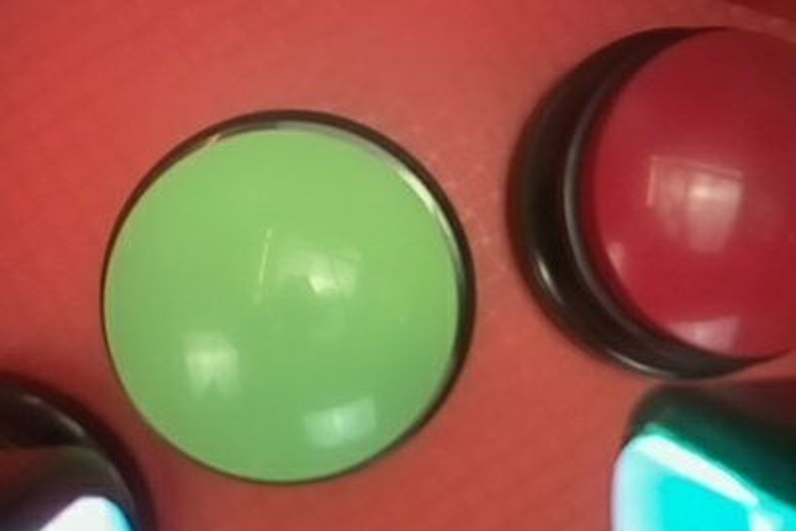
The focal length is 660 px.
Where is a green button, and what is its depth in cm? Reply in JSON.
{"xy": [286, 280], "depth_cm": 12.4}
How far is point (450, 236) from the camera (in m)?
0.13
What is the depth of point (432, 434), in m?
0.16
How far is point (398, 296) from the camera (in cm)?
12.7
